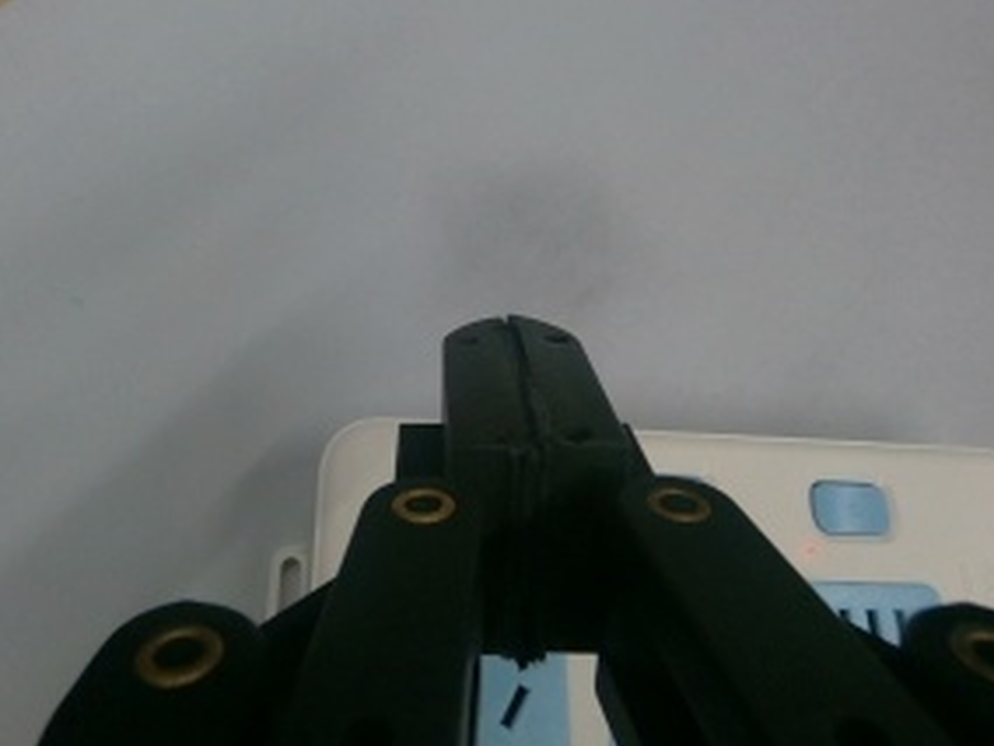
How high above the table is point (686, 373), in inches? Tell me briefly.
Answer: Measured up from the table, point (686, 373) is at 0.0 inches.
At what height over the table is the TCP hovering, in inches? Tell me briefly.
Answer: The fingertips are 3.1 inches off the table.
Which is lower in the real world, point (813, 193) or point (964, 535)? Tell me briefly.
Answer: Of point (813, 193) and point (964, 535), point (813, 193) is lower.
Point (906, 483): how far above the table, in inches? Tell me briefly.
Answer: Relative to the table, the height of point (906, 483) is 1.2 inches.
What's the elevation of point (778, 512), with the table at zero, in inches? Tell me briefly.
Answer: Measured up from the table, point (778, 512) is at 1.2 inches.
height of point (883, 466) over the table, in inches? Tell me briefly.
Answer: Relative to the table, the height of point (883, 466) is 1.2 inches.
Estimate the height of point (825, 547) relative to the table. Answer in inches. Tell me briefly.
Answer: Measured up from the table, point (825, 547) is at 1.2 inches.
